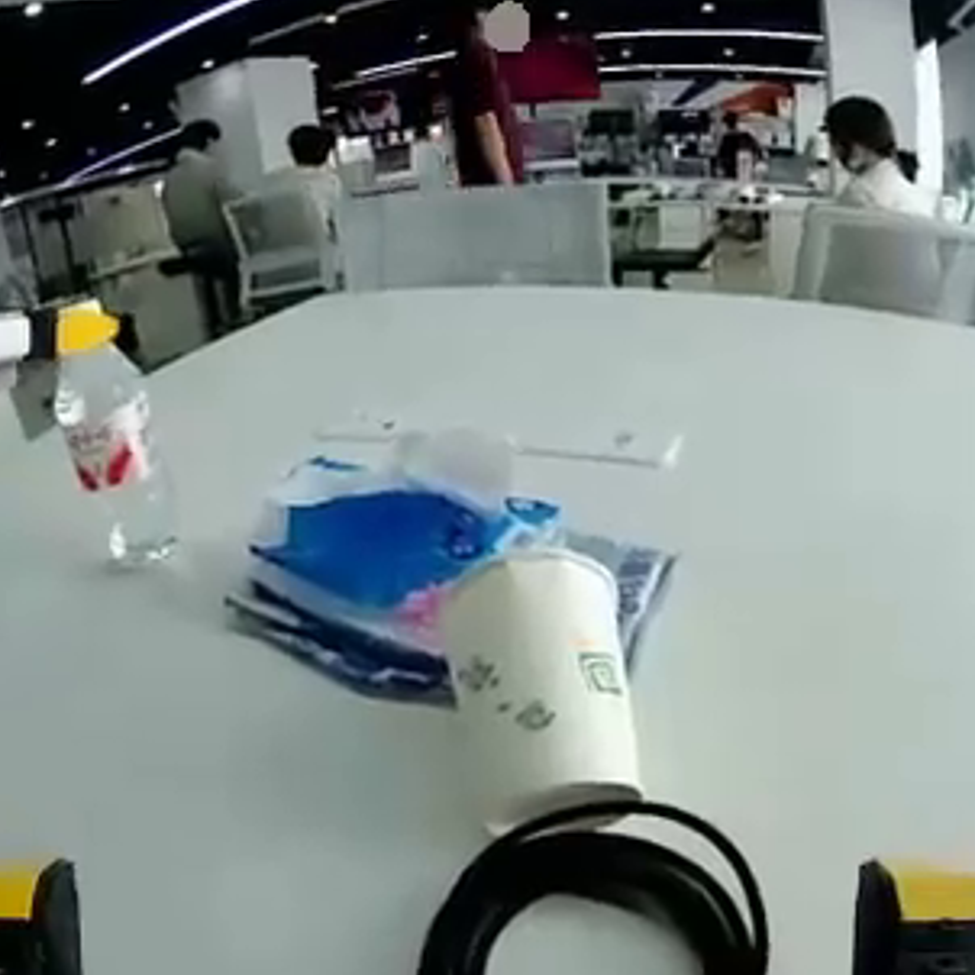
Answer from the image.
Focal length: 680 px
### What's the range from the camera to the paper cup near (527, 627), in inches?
Around 8.7 in.

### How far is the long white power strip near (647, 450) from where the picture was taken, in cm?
Around 48.1 cm.

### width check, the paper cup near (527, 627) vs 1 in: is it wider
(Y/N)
Y.

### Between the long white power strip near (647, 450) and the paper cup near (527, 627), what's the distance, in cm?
Around 30.6 cm.

